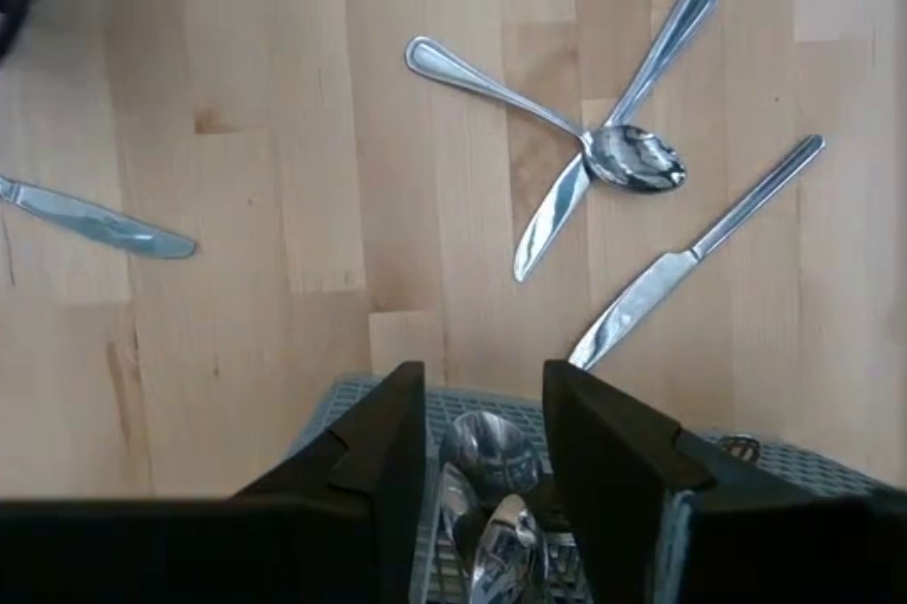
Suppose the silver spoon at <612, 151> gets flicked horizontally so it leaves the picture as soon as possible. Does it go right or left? right
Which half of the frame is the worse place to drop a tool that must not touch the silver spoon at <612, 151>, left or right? right
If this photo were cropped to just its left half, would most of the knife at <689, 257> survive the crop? no
